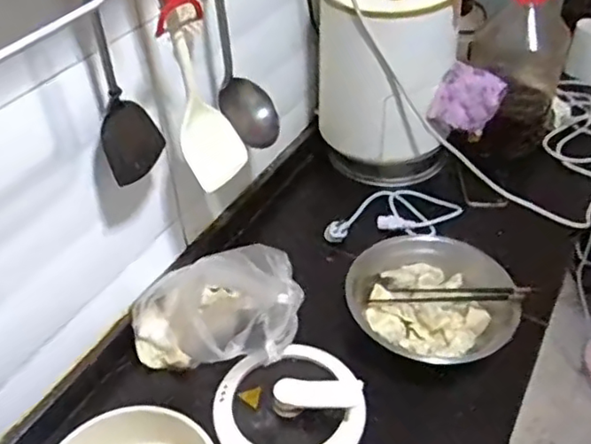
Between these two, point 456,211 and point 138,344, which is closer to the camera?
point 138,344

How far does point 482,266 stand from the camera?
96.9cm

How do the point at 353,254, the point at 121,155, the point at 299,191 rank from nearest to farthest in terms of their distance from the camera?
1. the point at 121,155
2. the point at 353,254
3. the point at 299,191

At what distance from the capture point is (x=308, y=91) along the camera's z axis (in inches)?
48.78

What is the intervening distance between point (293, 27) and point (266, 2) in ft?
0.239

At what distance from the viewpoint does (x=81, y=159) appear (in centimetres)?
72.2

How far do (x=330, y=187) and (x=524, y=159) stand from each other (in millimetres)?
408

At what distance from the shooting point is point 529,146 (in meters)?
1.313

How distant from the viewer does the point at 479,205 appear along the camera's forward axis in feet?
3.801

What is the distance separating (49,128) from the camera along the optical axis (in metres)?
0.667

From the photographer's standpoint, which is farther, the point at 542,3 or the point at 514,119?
the point at 514,119

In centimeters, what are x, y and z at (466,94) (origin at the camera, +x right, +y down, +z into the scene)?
(29.9, -22.4, 109.4)

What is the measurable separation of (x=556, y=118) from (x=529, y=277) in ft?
1.369

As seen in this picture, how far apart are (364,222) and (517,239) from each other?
11.23 inches

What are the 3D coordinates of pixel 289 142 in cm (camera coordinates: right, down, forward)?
(-1.3, -16.1, 125.1)

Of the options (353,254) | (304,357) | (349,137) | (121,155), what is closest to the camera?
(121,155)

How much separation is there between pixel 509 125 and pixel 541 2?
0.821 feet

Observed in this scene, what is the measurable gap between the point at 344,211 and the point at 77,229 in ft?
2.168

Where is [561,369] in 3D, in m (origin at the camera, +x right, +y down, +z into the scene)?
(0.827, 0.458, 1.956)

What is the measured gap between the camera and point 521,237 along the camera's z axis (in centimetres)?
114.9

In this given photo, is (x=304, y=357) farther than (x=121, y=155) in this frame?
Yes

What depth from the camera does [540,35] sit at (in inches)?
46.48

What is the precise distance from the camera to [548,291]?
1161mm
